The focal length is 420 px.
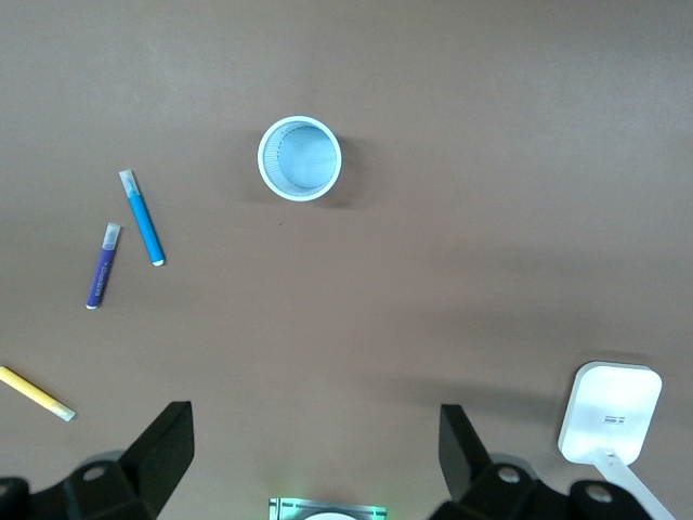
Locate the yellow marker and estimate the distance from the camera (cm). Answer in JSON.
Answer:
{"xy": [36, 391], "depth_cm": 64.1}

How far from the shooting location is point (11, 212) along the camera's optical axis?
57.6 centimetres

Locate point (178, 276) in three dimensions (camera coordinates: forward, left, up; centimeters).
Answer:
(59.5, 24.3, -2.2)

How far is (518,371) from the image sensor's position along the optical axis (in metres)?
0.62

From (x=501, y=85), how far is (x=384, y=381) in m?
0.44

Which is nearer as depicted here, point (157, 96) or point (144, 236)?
point (157, 96)

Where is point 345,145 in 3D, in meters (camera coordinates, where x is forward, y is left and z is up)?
(0.542, 0.004, 0.150)

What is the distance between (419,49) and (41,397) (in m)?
0.74

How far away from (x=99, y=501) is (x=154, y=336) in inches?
22.62

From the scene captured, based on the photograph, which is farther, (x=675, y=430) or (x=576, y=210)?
(x=675, y=430)

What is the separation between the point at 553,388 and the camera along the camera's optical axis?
0.63 meters

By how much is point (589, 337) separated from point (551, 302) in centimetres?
8.2

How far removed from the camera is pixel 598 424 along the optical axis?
623 mm

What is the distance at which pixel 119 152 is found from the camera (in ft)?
1.81

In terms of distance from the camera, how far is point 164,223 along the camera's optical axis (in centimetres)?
57.5

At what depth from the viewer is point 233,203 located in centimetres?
56.5

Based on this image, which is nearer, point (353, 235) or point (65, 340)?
point (353, 235)

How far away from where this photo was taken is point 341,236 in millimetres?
574
